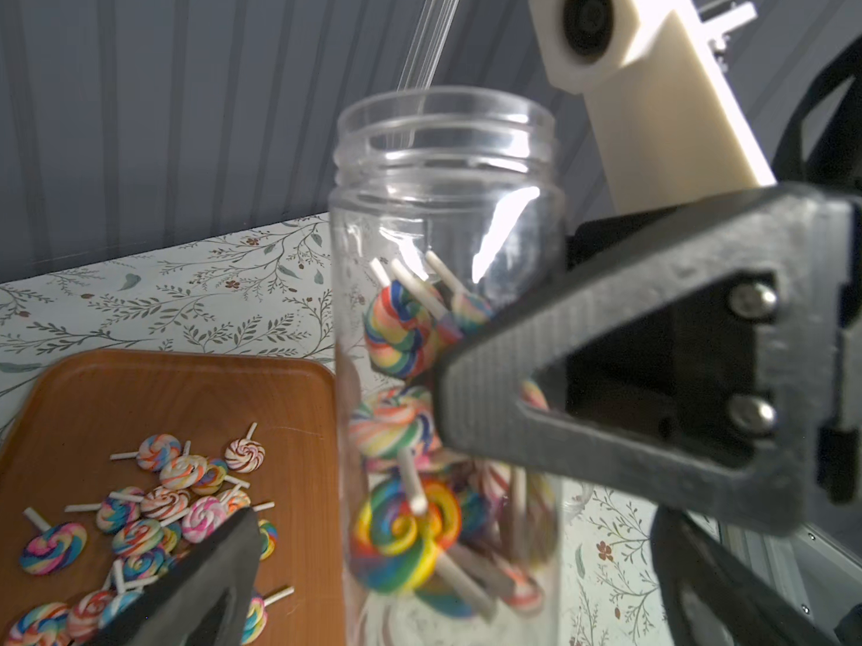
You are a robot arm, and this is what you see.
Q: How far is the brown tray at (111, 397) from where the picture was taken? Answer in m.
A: About 0.306 metres.
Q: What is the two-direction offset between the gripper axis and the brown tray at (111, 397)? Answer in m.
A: 0.266 metres to the left and 0.113 metres down.
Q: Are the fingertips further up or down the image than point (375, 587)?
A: Up.
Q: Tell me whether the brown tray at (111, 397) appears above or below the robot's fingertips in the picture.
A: Above.
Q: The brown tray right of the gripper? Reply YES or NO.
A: NO.
